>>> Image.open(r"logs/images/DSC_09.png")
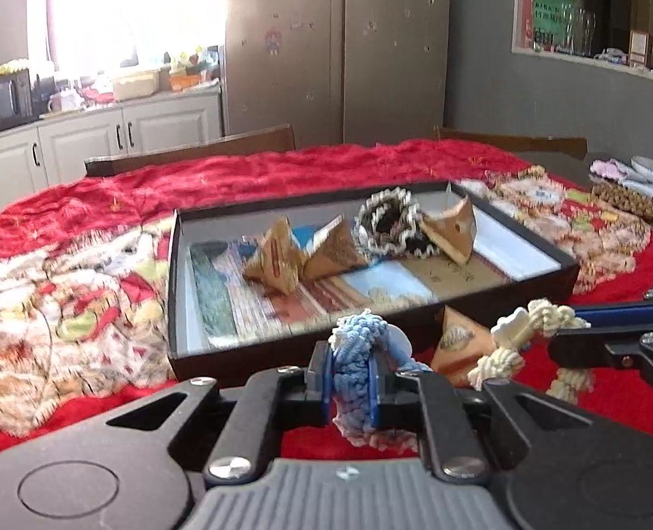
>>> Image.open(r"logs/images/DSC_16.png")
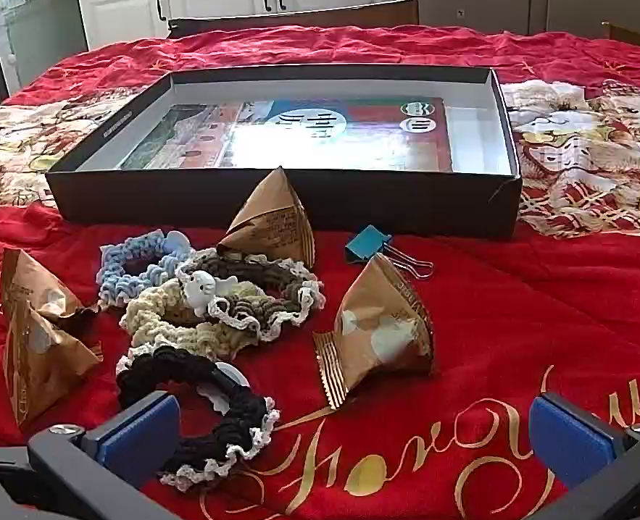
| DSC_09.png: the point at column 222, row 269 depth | 35.2cm |
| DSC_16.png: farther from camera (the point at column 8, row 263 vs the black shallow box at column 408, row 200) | the black shallow box at column 408, row 200 |
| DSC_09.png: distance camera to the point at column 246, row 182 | 54.2cm |
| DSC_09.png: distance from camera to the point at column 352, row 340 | 13.4cm |
